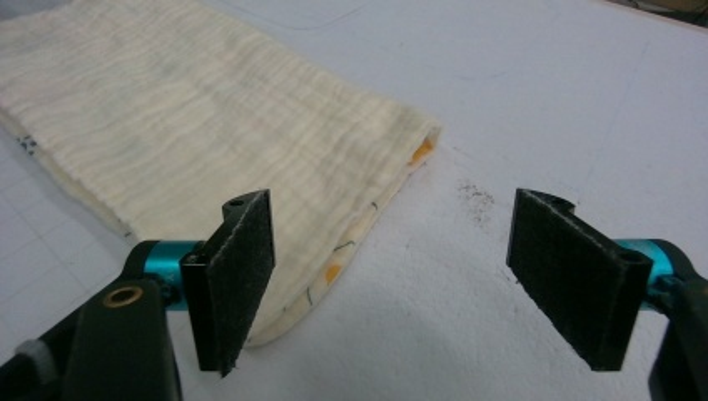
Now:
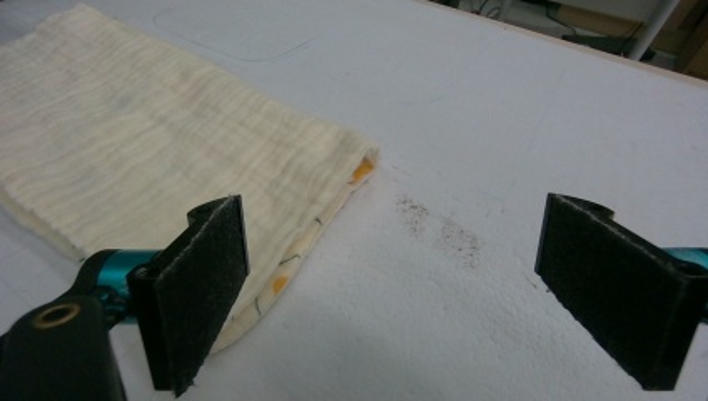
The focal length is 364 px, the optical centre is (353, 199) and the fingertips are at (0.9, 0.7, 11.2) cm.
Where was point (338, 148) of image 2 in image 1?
[396, 125]
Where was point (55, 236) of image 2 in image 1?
[102, 208]
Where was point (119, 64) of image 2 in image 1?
[164, 30]
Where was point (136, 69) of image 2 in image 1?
[181, 35]
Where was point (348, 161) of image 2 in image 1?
[409, 139]
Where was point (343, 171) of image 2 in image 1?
[403, 150]
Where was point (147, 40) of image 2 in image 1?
[193, 5]
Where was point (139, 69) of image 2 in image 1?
[184, 35]
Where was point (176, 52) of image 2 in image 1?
[221, 18]
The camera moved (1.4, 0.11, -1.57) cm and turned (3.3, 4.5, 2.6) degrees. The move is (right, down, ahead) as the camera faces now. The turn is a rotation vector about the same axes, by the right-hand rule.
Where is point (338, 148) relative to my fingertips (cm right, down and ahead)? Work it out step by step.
In image 1: (396, 125)
Lens distortion: small
With the camera's turn undone = (396, 125) rotated by (-3.3, -4.5, -2.6) degrees = (364, 146)
Parallax in x = 364 - 338 = 26 px
Pixels from centre = 364 - 353 = 11 px
Depth = (focal length × move right - pixels from centre × move ahead) / parallax = (364 × 1.4 - 11 × (-1.57)) / 26 = (509.6 - (-17.27)) / 26 = 526.87 / 26 = 20.3 cm
Right of the camera = (x - centre x) × depth / focal length = (338 - 353) × 20.3 / 364 = -0.8 cm
Down from the camera = (y - centre y) × depth / focal length = (148 - 199) × 20.3 / 364 = -2.8 cm
Offset = (right, down, depth) - fingertips = (-0.8, -2.8, 20.3) - (0.9, 0.7, 11.2) = (-1.7, -3.5, 9.1) cm
Between the fingers? no
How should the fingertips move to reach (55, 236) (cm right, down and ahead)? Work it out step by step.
In image 1: (102, 208)
Lens distortion: small
With the camera's turn undone = (102, 208) rotated by (-3.3, -4.5, -2.6) degrees = (57, 243)
Parallax in y = 243 - 236 = 7 px, too small to triangulate
Depth ≈ 16.8 cm
Right of the camera = (x - centre x) × depth / focal length = (55 - 353) × 16.8 / 364 = -13.8 cm
Down from the camera = (y - centre y) × depth / focal length = (236 - 199) × 16.8 / 364 = 1.7 cm
Offset = (right, down, depth) - fingertips = (-13.8, 1.7, 16.8) - (0.9, 0.7, 11.2) = (-14.7, 1.0, 5.6) cm
Between the fingers? no
